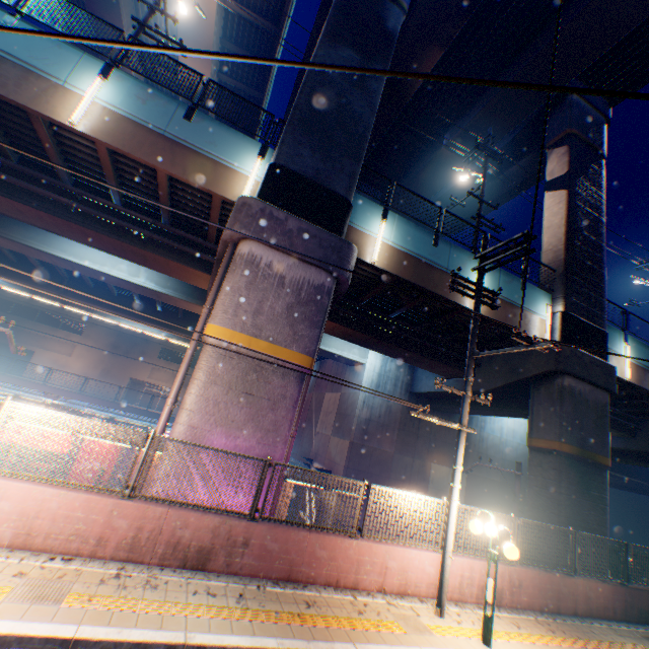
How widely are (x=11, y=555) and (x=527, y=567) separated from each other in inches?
474

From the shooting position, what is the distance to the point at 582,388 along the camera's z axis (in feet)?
45.7

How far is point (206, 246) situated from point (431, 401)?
1698 centimetres

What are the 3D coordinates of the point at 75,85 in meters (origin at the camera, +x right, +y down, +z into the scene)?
(-7.27, -6.97, 9.48)

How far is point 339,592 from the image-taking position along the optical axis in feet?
23.0

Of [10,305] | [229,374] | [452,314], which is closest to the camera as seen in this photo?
[229,374]

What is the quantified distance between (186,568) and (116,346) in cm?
4611

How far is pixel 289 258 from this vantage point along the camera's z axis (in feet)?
33.1

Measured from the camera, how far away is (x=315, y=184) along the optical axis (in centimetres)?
1100

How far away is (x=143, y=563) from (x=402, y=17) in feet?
70.1

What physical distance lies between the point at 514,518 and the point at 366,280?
9.45 metres

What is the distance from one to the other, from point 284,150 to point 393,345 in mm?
9705

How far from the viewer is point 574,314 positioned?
1482 cm

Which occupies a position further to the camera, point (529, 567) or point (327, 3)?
point (327, 3)

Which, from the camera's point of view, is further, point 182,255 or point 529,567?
point 182,255

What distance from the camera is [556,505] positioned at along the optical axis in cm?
1234

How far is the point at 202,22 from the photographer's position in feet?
61.4

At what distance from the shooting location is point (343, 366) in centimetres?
2455

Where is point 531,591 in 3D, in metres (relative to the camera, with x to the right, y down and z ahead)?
(5.78, 7.45, 9.05)

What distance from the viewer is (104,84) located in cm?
980

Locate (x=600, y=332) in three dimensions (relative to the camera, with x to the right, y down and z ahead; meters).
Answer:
(12.94, 0.36, 15.20)

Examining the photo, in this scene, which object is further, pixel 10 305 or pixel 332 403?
pixel 10 305

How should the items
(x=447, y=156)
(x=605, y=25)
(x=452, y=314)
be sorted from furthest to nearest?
(x=447, y=156), (x=605, y=25), (x=452, y=314)
